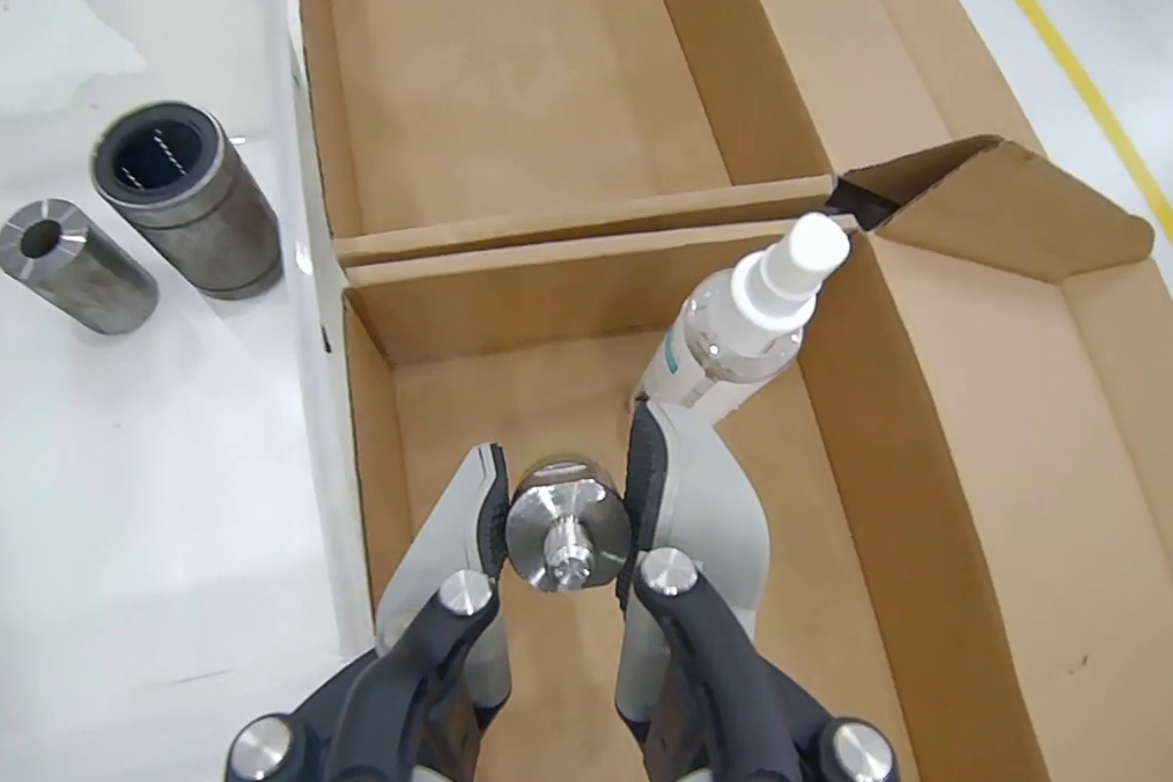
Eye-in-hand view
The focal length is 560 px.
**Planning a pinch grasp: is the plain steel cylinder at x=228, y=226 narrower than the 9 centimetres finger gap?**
Yes.

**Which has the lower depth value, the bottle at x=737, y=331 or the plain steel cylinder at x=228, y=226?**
bottle

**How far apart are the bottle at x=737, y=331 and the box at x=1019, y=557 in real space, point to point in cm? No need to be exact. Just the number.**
16

